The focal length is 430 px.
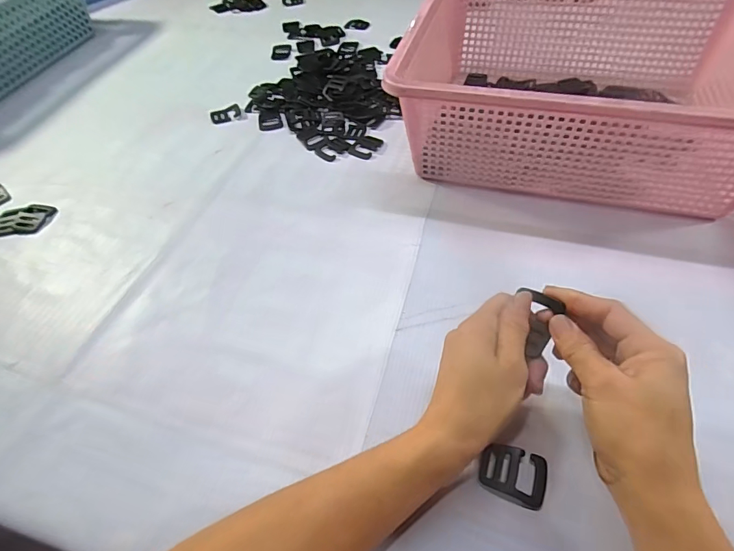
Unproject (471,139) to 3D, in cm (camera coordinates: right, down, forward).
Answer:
(10.4, -13.6, 42.7)

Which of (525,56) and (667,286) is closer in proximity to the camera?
(667,286)

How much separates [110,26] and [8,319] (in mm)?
689

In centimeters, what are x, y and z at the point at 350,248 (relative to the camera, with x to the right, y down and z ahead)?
(-1.7, -2.8, 43.9)

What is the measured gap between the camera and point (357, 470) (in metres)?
0.238

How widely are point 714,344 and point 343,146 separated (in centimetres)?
42.9

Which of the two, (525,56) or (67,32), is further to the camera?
(67,32)

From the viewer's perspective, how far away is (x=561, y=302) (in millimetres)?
286

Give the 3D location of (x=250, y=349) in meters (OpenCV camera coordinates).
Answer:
(-0.101, 0.064, 0.373)

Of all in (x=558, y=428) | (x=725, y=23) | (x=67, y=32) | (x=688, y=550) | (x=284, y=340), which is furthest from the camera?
(x=67, y=32)

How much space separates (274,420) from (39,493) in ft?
0.566

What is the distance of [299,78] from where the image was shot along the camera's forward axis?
0.651m

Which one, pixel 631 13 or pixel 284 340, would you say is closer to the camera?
pixel 284 340

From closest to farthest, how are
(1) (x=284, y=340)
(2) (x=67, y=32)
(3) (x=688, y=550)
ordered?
(3) (x=688, y=550) → (1) (x=284, y=340) → (2) (x=67, y=32)

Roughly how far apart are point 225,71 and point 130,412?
595 mm

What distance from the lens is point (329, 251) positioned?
438 mm

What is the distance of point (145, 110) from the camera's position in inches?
24.55

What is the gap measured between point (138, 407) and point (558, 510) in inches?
12.58

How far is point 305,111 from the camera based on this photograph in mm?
598

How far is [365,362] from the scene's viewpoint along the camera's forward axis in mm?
355

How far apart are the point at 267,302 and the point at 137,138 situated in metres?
0.358

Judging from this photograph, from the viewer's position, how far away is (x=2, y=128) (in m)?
0.603

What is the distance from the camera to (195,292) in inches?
16.34
